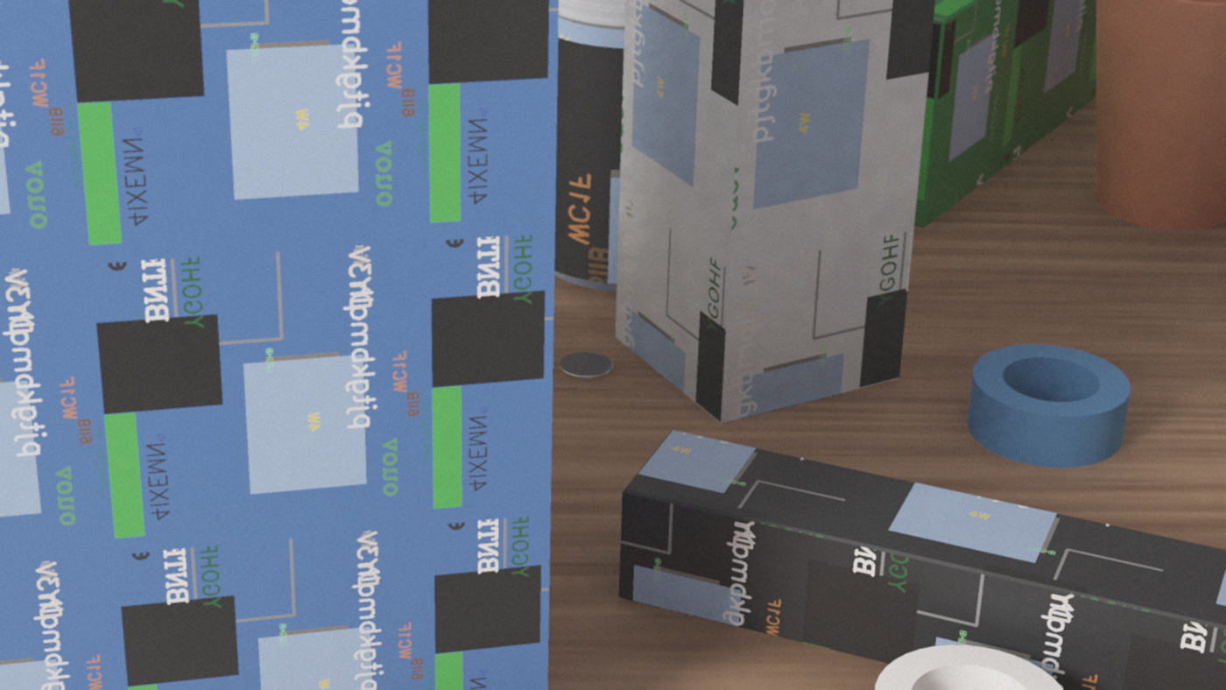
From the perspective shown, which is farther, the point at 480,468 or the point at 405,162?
the point at 480,468

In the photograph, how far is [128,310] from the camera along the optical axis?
49.3 centimetres

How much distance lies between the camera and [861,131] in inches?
28.40

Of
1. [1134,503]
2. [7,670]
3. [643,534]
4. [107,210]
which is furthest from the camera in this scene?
[1134,503]

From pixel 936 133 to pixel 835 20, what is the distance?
19.1 centimetres

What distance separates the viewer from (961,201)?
3.022 feet

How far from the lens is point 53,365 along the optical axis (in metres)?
0.49

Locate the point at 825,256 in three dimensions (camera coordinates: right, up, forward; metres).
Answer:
(0.070, 0.029, 0.736)

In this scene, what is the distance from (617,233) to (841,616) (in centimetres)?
23.7

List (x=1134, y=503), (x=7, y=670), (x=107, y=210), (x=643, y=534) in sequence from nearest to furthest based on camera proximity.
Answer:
(x=107, y=210)
(x=7, y=670)
(x=643, y=534)
(x=1134, y=503)

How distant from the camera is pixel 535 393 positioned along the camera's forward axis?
0.53 m

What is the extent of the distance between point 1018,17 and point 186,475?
51.4 centimetres

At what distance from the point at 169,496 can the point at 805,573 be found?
0.19 m

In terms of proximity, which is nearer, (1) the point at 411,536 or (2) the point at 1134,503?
(1) the point at 411,536

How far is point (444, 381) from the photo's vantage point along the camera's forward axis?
1.701ft

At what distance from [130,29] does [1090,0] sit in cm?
62.0

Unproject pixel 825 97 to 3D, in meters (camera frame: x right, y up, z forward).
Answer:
(0.068, 0.079, 0.708)

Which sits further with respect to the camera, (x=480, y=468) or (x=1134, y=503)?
(x=1134, y=503)

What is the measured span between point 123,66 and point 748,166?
0.912 ft

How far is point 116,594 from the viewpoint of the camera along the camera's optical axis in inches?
20.64

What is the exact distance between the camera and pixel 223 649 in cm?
53.8

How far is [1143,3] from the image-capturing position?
857mm

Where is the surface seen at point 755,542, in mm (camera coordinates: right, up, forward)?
(40, -55, 622)
